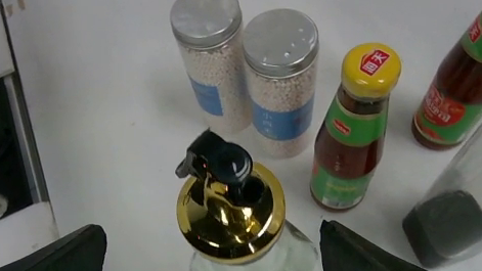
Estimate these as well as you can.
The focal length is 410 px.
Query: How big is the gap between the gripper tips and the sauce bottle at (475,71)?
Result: roughly 268 millimeters
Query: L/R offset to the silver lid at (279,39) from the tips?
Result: right by 46 millimeters
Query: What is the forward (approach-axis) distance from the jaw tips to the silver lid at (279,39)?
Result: roughly 192 millimeters
